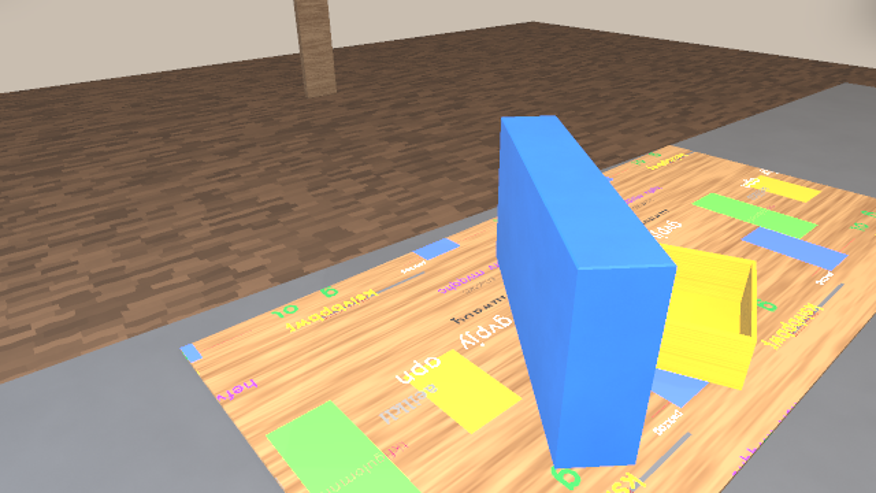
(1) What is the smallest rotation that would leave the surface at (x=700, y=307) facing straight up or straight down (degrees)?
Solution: 0
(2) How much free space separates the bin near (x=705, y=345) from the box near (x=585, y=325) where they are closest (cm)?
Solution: 1.6
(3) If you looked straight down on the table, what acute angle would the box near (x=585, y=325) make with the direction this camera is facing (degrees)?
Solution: 2
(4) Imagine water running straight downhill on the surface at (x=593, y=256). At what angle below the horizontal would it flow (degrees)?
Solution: 0
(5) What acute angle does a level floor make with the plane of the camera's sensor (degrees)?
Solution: 61
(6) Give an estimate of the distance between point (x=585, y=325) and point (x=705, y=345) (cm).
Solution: 12.3
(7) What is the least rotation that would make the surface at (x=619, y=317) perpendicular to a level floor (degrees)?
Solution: 0
